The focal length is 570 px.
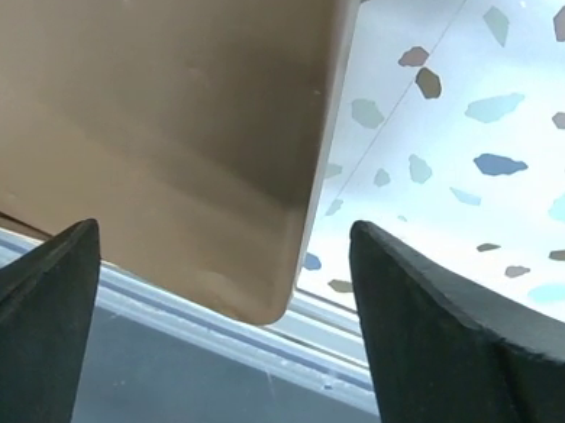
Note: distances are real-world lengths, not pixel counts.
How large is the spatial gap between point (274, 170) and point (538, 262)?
0.587 feet

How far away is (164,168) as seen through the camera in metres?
0.161

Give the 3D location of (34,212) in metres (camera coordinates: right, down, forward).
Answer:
(-0.096, 0.001, 0.213)

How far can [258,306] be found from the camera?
0.200 meters

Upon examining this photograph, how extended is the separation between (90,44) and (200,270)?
93mm

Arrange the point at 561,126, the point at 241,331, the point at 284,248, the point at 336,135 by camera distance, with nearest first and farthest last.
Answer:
the point at 284,248 → the point at 561,126 → the point at 336,135 → the point at 241,331

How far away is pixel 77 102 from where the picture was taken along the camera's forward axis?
15.2 cm

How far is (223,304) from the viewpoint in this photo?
0.208 metres

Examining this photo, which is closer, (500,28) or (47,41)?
(47,41)

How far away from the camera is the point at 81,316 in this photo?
0.130 m

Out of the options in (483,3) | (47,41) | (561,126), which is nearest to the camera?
(47,41)

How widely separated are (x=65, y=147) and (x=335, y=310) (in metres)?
0.196

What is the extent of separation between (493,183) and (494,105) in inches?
1.55

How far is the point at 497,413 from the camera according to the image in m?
0.073

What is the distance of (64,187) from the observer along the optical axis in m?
0.192

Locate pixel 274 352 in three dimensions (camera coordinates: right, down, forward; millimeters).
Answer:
(-6, 88, 365)

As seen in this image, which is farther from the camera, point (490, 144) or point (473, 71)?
point (490, 144)

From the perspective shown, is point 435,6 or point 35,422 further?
point 435,6

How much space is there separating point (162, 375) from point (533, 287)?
0.259 metres

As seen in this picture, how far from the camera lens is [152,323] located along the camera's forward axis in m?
0.369

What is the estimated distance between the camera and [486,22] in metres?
0.193

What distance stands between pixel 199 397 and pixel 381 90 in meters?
0.295

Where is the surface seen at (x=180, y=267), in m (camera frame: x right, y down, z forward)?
(-0.036, 0.019, 0.200)
